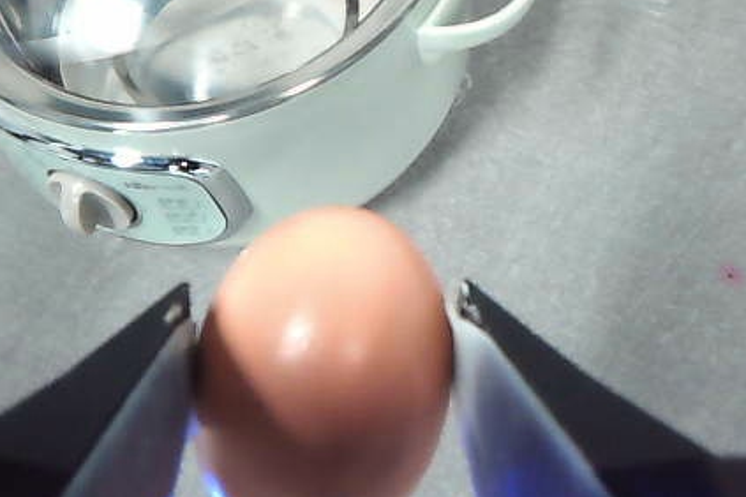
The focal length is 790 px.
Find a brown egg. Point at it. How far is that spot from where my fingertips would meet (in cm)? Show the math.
Where the fingertips would meet: at (323, 304), depth ~ 13.4 cm
Brown egg: at (323, 356), depth ~ 10.9 cm
Ahead = object depth - fingertip depth = 10.9 - 13.4 = -2.5 cm
Right of the fingertips ~ 0.0 cm
Down from the fingertips ~ 0.2 cm
Distance = sqrt(ahead**2 + right**2 + down**2) = sqrt((-2.5)**2 + 0.0**2 + 0.2**2) = 2.5 cm
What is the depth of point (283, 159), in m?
0.319
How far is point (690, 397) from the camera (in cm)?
35.1
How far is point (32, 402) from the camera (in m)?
0.089
